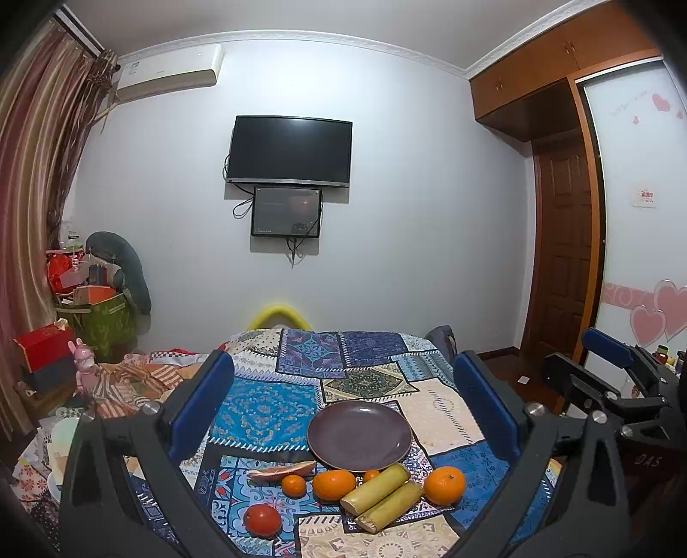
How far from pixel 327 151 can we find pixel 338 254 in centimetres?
63.8

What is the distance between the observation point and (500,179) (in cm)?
183.3

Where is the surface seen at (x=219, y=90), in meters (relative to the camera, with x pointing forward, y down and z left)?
(1.302, -1.259, 0.843)

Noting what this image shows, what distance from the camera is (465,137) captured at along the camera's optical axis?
5.630 ft

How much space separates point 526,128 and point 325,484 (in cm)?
255.4

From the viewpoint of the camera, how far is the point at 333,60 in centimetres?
142.7

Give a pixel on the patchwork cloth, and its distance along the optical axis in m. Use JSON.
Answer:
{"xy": [266, 407], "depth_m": 0.509}

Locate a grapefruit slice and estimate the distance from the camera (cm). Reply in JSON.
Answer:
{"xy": [281, 470], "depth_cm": 31.2}

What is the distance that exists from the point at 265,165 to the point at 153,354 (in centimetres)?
116.3

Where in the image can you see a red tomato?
(262,520)

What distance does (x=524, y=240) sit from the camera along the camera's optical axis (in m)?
1.971

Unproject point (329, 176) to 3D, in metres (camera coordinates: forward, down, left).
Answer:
(1.486, -0.597, 0.086)

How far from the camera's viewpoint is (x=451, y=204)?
5.758 feet

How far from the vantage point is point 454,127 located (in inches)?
66.35

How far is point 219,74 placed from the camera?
1273 mm

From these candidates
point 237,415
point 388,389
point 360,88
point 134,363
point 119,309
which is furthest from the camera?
point 360,88

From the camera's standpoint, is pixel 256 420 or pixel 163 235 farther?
pixel 163 235

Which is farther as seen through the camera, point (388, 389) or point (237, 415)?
point (388, 389)

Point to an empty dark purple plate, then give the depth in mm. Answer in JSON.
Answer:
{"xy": [359, 434], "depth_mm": 449}

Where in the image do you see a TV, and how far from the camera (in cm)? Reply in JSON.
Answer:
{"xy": [290, 150], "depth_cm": 141.1}

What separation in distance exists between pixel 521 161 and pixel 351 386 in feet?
8.040

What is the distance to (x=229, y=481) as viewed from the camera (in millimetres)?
289
